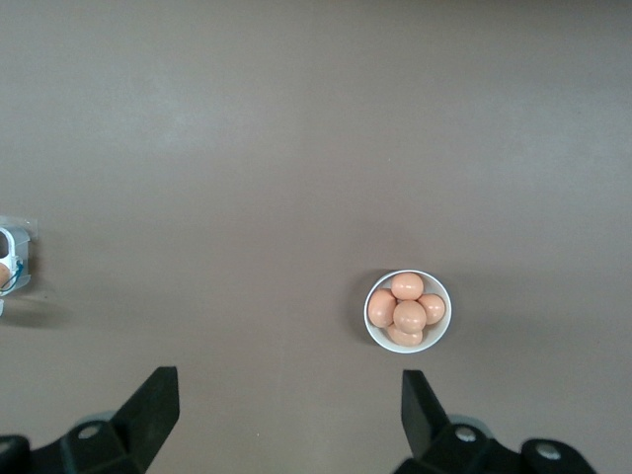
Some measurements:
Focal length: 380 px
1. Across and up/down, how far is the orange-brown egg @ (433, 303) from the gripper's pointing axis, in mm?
right by 168 mm, down by 67 mm
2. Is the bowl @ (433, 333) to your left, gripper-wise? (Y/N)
N
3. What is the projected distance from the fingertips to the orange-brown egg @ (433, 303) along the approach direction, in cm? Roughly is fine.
approximately 34 cm
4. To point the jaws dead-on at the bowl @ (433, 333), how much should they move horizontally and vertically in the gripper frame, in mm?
right by 172 mm, down by 112 mm
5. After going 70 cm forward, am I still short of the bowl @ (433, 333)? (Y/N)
N
